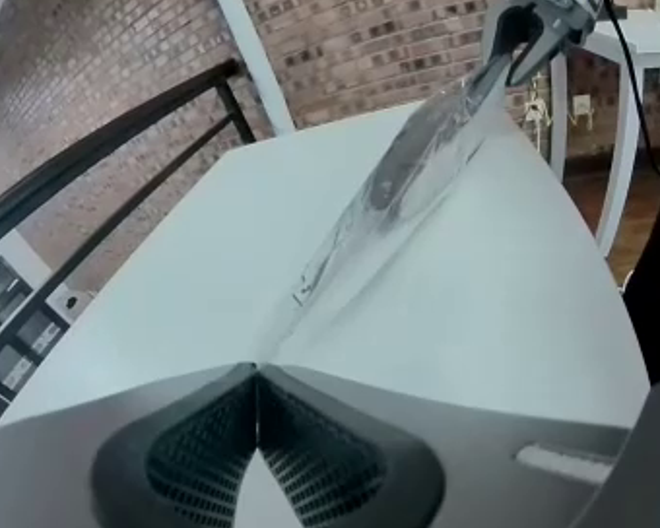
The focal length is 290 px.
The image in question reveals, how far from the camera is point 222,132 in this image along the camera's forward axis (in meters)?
1.525

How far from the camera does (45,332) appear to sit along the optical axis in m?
3.932

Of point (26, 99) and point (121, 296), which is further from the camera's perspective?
point (26, 99)

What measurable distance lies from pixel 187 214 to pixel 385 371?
1.442 ft

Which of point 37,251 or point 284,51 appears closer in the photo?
point 284,51

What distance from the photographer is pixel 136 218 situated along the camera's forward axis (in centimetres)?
226.8

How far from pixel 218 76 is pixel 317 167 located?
1013 mm

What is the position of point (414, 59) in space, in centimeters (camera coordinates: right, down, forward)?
(41.6, -86.8, 112.0)

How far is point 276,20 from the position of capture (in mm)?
1042

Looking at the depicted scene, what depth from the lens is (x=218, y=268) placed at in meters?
0.347

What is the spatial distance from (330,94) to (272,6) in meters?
0.496

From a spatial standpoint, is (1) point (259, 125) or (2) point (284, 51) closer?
(2) point (284, 51)

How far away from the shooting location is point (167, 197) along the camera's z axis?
6.512ft

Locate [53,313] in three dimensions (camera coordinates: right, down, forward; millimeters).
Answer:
(-5190, 1191, 4067)

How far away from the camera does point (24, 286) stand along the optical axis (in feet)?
11.656

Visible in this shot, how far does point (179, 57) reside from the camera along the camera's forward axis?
118.6 centimetres

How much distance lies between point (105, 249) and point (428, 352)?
3.762 metres

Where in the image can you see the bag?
(379, 200)
